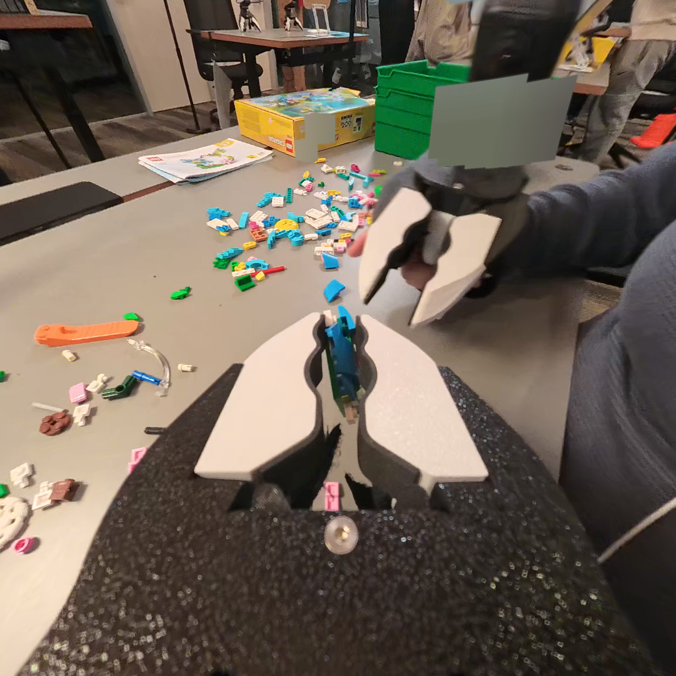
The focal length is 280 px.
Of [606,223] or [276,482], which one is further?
[606,223]

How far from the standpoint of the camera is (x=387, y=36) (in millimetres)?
1769

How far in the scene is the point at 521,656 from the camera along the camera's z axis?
0.124 ft

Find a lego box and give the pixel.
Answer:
[299, 114]

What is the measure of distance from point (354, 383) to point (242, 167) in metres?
0.543

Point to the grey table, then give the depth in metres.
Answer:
(146, 256), 0.328 metres

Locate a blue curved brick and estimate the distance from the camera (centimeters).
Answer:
(333, 290), 29.3 centimeters

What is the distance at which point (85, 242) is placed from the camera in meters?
0.339

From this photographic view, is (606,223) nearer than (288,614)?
No

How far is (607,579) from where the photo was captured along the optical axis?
0.158 meters

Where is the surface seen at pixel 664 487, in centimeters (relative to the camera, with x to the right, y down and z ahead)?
(16.6, 7.6, 14.4)

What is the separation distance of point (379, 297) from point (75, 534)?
281 millimetres

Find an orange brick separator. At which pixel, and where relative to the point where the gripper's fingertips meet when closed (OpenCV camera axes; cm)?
[86, 332], offset (-21.7, 0.5, 9.9)

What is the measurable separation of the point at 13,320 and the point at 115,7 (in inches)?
168.87

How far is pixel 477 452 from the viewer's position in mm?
68

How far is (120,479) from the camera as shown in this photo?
0.177 metres

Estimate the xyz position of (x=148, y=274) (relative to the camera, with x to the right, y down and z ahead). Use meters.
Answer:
(-0.205, -0.069, 0.307)

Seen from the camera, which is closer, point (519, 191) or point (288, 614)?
point (288, 614)

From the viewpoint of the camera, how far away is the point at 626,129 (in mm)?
3094

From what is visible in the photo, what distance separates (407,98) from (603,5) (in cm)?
192.0

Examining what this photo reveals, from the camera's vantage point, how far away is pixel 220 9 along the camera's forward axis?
2.600 meters
